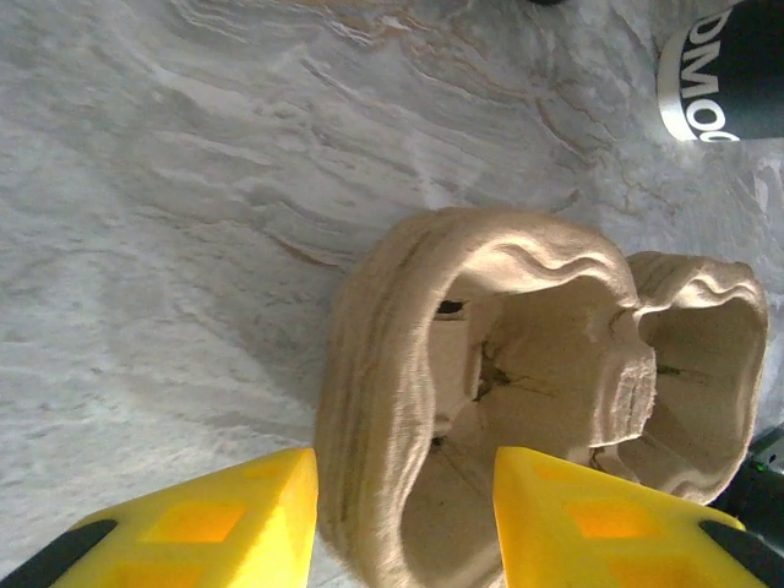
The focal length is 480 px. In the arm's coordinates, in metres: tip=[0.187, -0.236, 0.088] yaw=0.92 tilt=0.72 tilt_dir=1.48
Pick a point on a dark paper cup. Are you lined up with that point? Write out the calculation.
Dark paper cup: at (719, 85)
Going straight down, the gripper lands at: (374, 457)
Offset right in the image: about 0.222 m
Offset up in the image: about 0.125 m
Image right, in the arm's axes = (cos(yaw), sin(yaw)) = (cos(0.92), sin(0.92)) = (0.606, 0.796)
Image up, in the arm's axes = (-sin(yaw), cos(yaw)) = (-0.796, 0.606)
Move = offset right * image right + offset up * image up = 0.222 * (0.606, 0.796) + 0.125 * (-0.796, 0.606) = (0.035, 0.252) m
Target = tip + move = (0.187, -0.236) + (0.035, 0.252) = (0.222, 0.016) m
Length of the move = sqrt(0.035^2 + 0.252^2) = 0.254 m
Lined up (within 0.02 m)? 0.254 >= 0.02, so no
